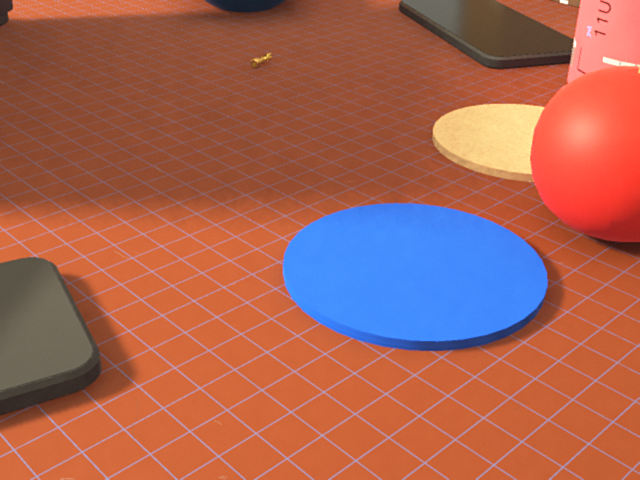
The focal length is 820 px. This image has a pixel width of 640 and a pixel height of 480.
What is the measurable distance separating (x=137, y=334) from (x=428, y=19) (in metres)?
0.402

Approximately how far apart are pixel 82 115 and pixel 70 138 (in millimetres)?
32

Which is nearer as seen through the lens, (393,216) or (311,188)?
(393,216)

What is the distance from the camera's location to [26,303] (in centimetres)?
27.1

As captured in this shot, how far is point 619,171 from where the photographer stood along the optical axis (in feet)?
0.960

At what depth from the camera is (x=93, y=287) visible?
295 mm

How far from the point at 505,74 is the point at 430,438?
1.101 ft

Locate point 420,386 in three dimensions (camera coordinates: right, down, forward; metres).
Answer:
(0.031, 0.045, 0.250)

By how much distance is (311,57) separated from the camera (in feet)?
1.764

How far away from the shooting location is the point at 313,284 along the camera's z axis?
292mm

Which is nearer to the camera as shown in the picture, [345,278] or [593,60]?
[345,278]

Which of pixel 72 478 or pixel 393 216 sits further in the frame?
pixel 393 216

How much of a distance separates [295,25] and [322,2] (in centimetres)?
7.4

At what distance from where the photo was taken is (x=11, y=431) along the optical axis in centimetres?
23.1

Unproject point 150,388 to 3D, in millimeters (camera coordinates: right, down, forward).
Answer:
(-51, 45, 248)

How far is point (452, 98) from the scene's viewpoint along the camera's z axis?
474 millimetres

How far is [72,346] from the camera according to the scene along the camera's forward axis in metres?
0.251
